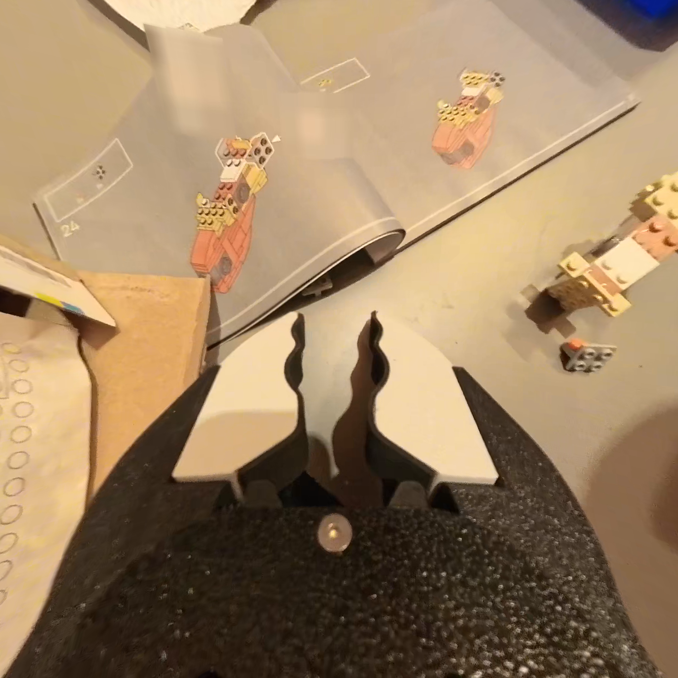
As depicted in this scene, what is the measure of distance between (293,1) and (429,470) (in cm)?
29.3

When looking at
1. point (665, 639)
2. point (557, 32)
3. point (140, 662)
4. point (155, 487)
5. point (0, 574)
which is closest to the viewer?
point (140, 662)

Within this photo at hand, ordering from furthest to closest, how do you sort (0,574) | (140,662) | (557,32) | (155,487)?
1. (557,32)
2. (0,574)
3. (155,487)
4. (140,662)

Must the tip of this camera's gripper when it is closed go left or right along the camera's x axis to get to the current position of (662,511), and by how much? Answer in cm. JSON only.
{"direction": "right", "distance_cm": 15.0}

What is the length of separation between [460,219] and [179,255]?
155 millimetres

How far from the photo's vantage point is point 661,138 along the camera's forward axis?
17.1cm

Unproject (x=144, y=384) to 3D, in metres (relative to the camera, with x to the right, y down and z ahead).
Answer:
(-0.093, 0.022, 0.136)

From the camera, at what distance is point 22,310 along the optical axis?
0.399 ft

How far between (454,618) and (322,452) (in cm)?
10.0

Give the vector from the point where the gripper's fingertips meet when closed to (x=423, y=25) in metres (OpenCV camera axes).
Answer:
(0.056, -0.194, 0.043)

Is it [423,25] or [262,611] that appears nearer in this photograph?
[262,611]

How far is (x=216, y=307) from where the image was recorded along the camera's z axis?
5.80 inches

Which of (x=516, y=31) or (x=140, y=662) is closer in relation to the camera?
(x=140, y=662)

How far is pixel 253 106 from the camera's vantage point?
135mm

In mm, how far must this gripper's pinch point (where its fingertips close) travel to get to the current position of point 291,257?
36

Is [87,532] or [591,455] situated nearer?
[87,532]

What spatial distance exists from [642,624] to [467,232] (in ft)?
0.64

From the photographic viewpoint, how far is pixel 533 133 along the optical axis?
0.552 feet

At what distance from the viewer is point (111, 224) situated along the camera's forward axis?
15.5 centimetres

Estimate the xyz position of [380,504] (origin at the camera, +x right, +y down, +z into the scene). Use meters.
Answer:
(0.019, 0.076, 0.132)

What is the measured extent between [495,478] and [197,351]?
12.5 cm

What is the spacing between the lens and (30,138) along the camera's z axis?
17.0 centimetres

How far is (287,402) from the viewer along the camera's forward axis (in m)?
0.08

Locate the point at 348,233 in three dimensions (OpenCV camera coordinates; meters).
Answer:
(0.004, -0.046, 0.125)

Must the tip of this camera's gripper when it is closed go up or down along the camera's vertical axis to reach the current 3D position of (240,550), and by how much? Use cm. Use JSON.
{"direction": "down", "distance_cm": 4.5}

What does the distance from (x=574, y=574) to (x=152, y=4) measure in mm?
322

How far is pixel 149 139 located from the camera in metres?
0.15
